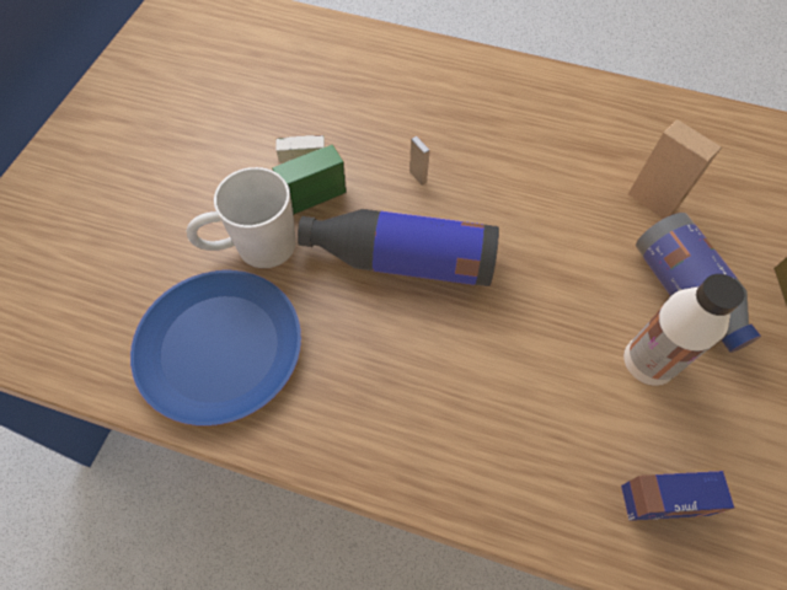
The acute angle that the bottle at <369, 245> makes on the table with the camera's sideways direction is 9 deg.
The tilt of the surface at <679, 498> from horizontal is 0 deg.
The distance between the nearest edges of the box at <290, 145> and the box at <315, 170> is 27 mm.
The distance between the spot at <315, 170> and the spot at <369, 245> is 107 mm.
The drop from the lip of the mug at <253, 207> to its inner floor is 78 mm.
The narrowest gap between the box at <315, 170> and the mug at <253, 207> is 6 mm.
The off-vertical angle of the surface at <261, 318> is 89 deg.
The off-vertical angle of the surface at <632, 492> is 0 deg.
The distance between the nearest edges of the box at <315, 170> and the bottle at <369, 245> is 32 mm.
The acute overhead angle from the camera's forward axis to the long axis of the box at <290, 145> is 83 deg.
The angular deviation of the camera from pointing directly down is 28 deg.
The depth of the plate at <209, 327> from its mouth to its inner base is 11 mm.
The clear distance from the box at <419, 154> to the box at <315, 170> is 76 mm.
